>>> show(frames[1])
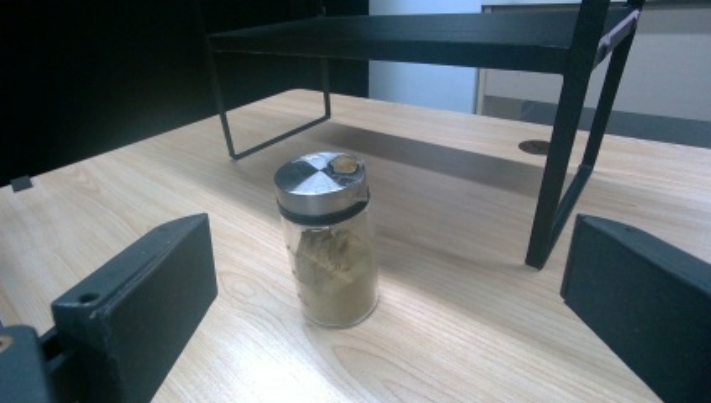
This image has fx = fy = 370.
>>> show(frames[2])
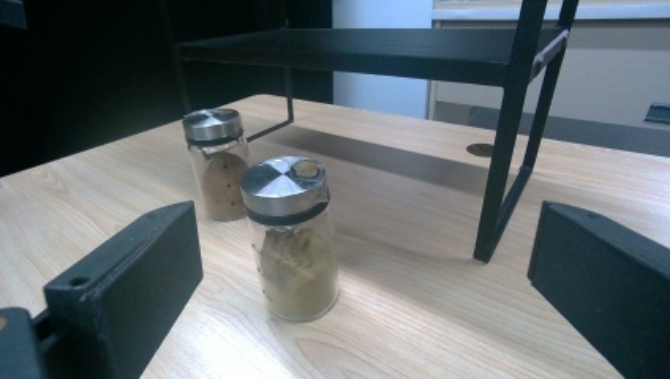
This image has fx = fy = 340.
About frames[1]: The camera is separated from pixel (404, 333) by 11.9 inches.
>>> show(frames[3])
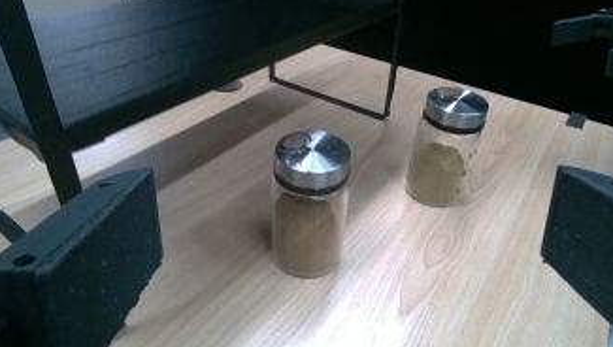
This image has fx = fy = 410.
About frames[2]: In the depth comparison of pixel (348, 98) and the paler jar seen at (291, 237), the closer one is the paler jar seen at (291, 237).
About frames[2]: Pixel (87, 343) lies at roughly 2.3 inches from the camera.
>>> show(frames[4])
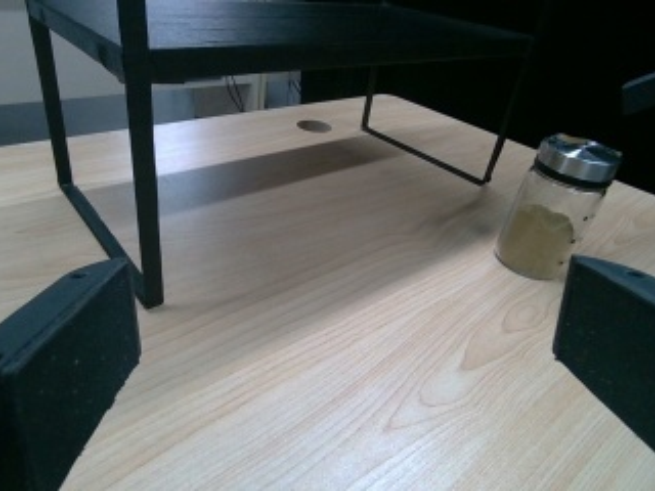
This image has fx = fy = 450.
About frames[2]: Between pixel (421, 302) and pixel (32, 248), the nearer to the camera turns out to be pixel (421, 302).
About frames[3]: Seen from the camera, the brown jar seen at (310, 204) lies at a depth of 14.3 inches.
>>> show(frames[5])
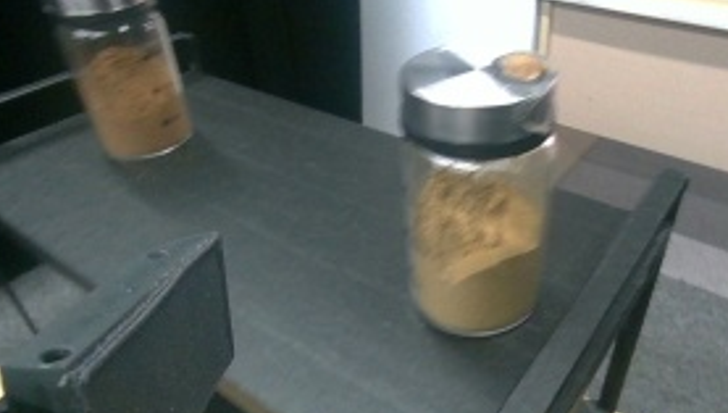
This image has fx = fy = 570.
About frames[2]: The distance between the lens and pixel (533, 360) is 10.4 inches.
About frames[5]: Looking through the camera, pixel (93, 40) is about 16.3 inches away.
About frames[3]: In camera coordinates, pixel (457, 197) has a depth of 20.5 inches.
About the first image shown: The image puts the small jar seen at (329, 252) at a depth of 11.0 inches.
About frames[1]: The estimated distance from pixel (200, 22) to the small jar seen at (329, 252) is 18.9 inches.
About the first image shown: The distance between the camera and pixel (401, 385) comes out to 10.4 inches.
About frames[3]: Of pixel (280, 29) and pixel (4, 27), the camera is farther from pixel (280, 29).
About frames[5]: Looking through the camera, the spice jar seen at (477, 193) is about 9.2 inches away.
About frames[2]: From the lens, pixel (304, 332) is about 11.9 inches away.
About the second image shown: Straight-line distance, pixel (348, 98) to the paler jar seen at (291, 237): 73.7 inches.
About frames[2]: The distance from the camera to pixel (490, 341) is 11.1 inches.
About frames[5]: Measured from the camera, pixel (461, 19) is 68.1 inches away.
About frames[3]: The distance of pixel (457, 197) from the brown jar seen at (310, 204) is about 9.7 inches.
